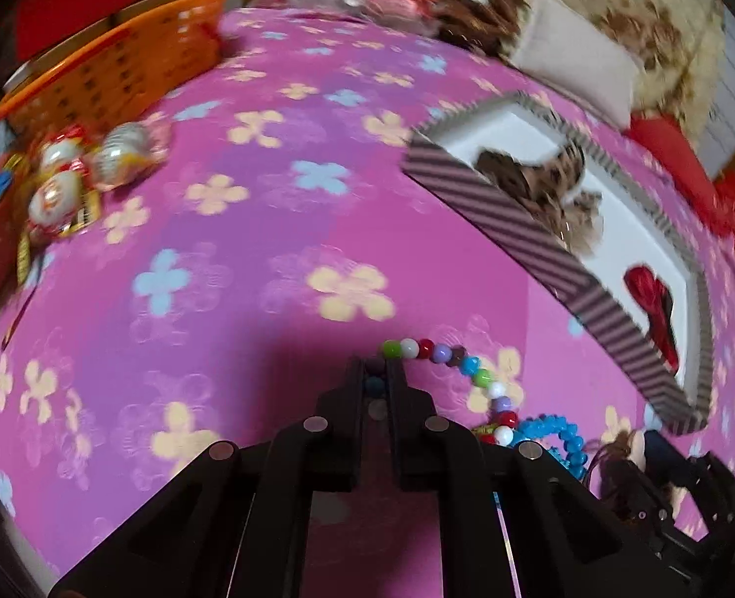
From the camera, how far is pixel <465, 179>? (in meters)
About 0.170 meters.

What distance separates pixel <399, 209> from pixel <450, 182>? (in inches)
About 1.5 inches.

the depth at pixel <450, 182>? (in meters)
About 0.181 meters.

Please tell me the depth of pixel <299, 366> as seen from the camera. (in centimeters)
About 13.7 centimeters.

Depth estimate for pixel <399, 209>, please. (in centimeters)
About 18.9 centimeters.

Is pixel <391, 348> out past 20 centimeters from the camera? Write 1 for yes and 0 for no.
0

